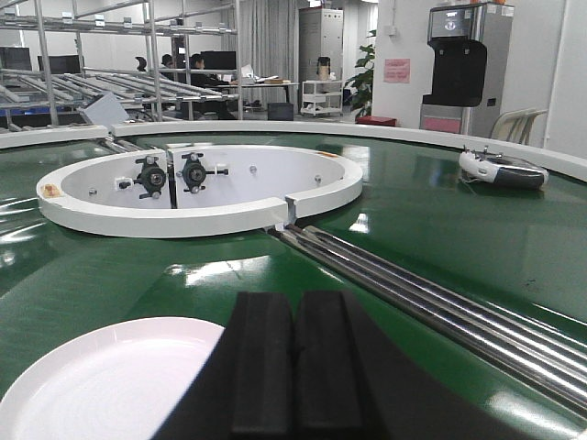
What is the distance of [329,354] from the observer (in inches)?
3.59

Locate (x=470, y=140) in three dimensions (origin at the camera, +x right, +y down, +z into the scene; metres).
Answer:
(0.521, -0.192, 1.343)

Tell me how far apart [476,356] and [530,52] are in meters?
3.127

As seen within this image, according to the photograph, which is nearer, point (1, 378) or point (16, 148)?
point (1, 378)

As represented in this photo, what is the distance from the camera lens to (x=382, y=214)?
30.74 inches

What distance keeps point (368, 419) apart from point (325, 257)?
1.788 feet

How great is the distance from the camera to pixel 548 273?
1.853 feet

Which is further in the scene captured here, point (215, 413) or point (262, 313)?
point (262, 313)

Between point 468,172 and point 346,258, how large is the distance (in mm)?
512

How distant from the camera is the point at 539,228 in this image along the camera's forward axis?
720 millimetres

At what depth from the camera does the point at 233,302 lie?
0.497 m

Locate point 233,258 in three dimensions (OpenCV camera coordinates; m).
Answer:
(-0.080, 0.072, 0.606)

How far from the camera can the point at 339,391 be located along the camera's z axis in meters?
0.081

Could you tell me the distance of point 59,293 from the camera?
51.3cm

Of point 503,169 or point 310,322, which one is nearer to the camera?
point 310,322

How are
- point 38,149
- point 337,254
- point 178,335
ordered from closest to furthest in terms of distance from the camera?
point 178,335, point 337,254, point 38,149

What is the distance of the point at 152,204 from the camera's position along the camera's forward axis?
1120 millimetres

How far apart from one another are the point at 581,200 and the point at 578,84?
7.875 feet

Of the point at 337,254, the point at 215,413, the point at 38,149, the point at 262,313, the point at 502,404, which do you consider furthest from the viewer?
the point at 38,149

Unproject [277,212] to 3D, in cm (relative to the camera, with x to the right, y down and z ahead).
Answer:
(-2.5, 1.1, 70.8)

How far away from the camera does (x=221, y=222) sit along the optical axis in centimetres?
66.8

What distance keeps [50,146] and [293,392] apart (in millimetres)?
1495

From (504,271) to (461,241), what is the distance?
103 millimetres
